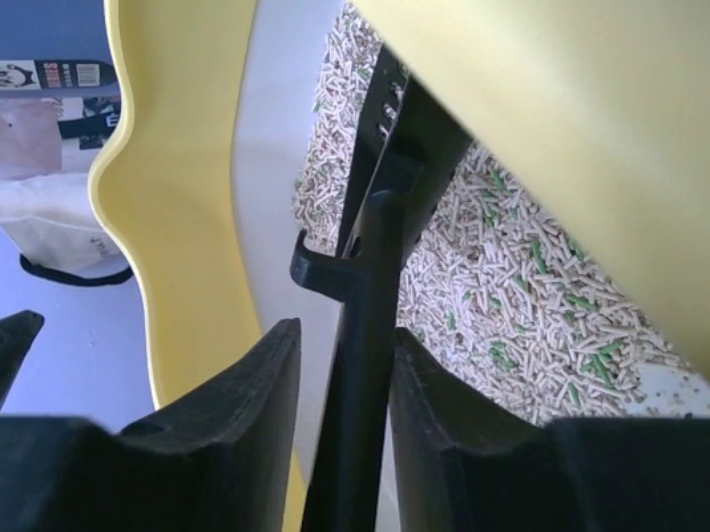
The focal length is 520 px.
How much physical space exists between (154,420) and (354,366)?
1.98 inches

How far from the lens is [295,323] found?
0.493 ft

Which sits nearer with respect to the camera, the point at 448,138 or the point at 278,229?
the point at 448,138

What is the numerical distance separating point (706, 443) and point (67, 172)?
587 mm

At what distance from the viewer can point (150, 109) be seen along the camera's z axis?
248 mm

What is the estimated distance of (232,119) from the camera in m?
0.288

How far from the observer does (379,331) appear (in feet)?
0.417

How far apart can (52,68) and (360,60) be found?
14.9 centimetres

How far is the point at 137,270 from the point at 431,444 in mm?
221

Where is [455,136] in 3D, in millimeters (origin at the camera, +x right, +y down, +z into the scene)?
(29, -37, 151)

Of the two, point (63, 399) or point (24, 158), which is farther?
point (63, 399)

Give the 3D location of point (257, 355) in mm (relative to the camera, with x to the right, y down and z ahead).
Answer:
(-22, 20, 118)

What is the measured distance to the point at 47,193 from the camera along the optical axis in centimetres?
55.5

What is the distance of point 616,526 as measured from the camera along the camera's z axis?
0.107 ft

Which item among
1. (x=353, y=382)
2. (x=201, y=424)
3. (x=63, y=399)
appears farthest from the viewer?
(x=63, y=399)

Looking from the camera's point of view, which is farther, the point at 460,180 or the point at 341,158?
the point at 341,158

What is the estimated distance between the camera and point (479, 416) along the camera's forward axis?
0.273 feet

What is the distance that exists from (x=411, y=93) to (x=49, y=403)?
66.9 cm

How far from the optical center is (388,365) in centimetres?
12.4

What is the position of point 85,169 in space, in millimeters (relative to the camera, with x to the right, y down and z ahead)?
(-272, -97, 523)

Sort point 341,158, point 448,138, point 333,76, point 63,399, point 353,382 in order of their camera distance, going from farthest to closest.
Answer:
point 63,399 > point 341,158 > point 333,76 > point 448,138 > point 353,382

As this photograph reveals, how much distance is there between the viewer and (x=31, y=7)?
0.222 metres

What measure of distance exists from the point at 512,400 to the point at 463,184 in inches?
3.82
